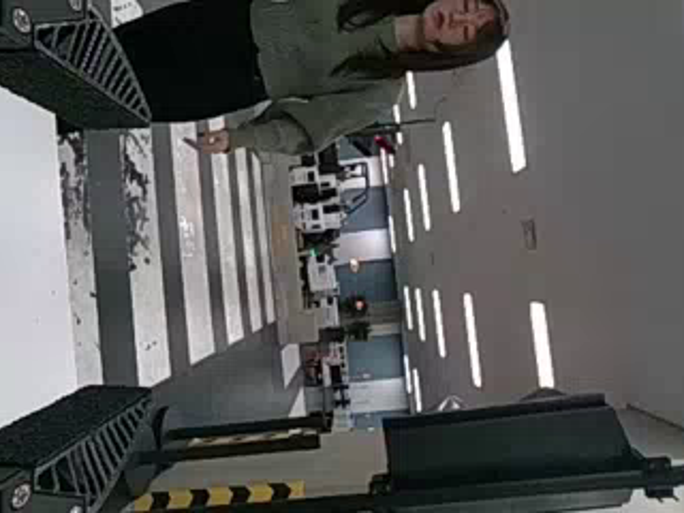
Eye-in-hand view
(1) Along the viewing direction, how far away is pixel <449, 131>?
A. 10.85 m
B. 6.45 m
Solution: B. 6.45 m
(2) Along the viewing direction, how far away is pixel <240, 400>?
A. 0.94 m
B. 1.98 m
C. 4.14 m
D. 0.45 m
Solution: C. 4.14 m
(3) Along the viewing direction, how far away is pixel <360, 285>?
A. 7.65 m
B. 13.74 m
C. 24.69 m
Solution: A. 7.65 m
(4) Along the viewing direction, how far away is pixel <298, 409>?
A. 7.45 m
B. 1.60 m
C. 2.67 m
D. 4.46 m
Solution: A. 7.45 m
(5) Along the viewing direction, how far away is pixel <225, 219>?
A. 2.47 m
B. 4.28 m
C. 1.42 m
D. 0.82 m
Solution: B. 4.28 m
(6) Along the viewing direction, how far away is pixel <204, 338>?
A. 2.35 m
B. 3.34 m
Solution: B. 3.34 m
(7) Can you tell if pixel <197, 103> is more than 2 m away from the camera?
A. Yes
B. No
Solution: B. No
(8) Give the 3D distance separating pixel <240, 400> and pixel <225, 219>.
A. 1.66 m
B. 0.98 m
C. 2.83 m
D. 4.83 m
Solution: A. 1.66 m
